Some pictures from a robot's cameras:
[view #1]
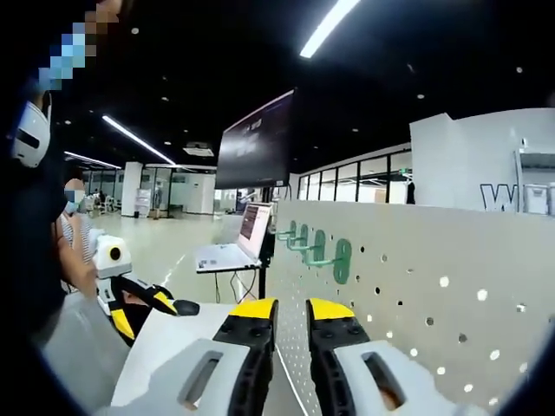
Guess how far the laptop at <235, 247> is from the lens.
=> 0.93m.
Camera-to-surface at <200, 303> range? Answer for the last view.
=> 0.53m.
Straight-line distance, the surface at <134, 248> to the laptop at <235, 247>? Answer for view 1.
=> 3.66m.
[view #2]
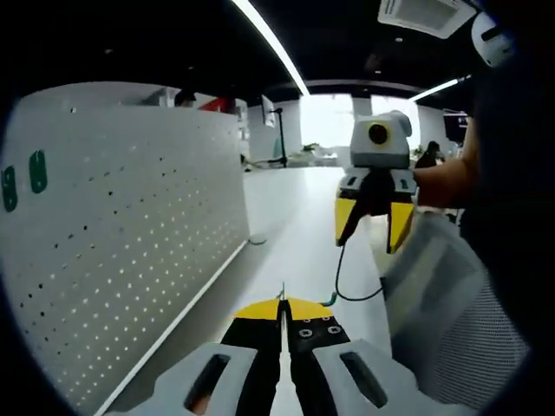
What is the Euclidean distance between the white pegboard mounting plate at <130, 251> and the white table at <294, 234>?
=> 0.46m.
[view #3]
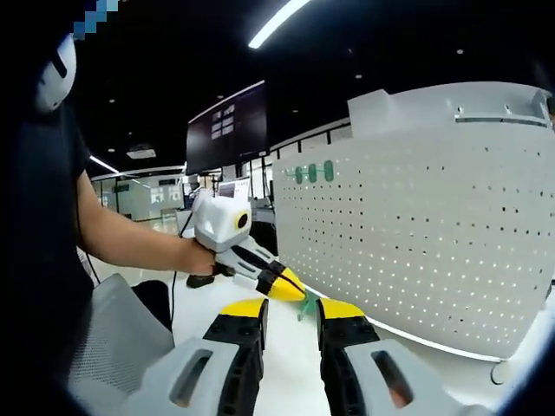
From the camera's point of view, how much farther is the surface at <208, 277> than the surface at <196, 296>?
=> 0.08m.
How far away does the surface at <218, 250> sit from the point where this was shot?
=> 0.23m.
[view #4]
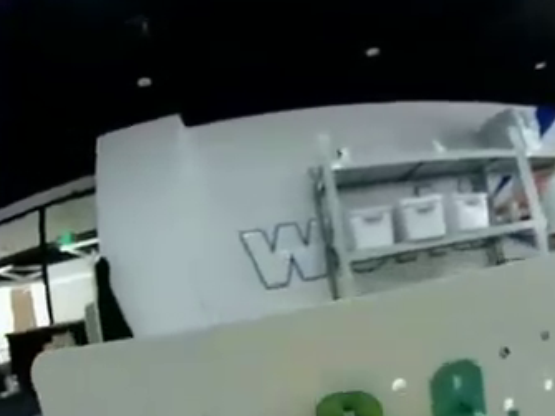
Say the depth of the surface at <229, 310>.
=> 2.47m.
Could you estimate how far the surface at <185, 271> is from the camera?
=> 2.49m.
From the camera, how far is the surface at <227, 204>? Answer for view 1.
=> 5.17m.
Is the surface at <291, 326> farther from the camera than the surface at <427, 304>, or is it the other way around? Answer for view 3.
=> The surface at <291, 326>.
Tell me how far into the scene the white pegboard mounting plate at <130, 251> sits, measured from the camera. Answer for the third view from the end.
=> 0.19m.
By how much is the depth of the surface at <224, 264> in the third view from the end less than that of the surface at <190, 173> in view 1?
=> 4.51m.
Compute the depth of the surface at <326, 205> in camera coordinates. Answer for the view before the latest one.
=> 0.39m.
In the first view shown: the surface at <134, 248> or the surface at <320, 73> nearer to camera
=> The surface at <320, 73>.
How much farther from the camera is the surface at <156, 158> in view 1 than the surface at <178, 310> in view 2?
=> 4.30m.
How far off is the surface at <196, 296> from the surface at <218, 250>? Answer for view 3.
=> 0.34m.
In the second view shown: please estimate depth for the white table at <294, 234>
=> 0.57m.
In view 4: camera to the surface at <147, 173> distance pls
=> 2.67m.
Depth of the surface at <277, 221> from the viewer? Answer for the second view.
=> 0.68m.
